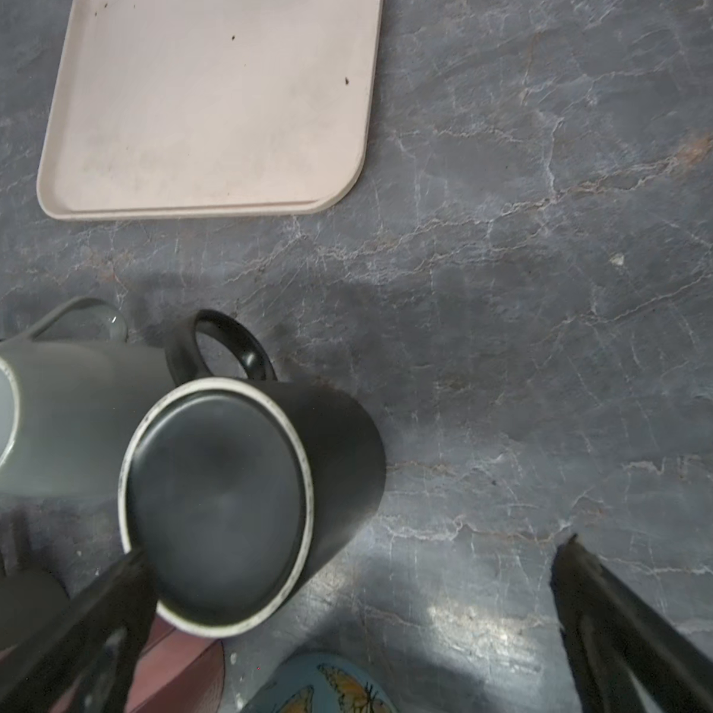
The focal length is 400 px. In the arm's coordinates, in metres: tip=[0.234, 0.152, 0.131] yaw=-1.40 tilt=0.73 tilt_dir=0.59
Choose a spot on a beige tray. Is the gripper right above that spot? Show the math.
Beige tray: pixel (212, 100)
Where the gripper would land: (428, 492)
Gap right in the picture ≈ -0.141 m
Gap up in the picture ≈ 0.246 m
Picture right, in the arm's axes = (cos(yaw), sin(yaw)) = (cos(-1.40), sin(-1.40)) = (0.170, -0.985)
Picture up, in the arm's axes = (-sin(yaw), cos(yaw)) = (0.985, 0.170)
Move = gap right * picture right + gap up * picture up = -0.141 * (0.170, -0.985) + 0.246 * (0.985, 0.170) = (0.218, 0.181) m
New position = tip + move = (0.234, 0.152) + (0.218, 0.181) = (0.452, 0.333) m
Length of the move = sqrt(0.218^2 + 0.181^2) = 0.283 m
Lined up (within 0.02 m)? 0.283 >= 0.02, so no
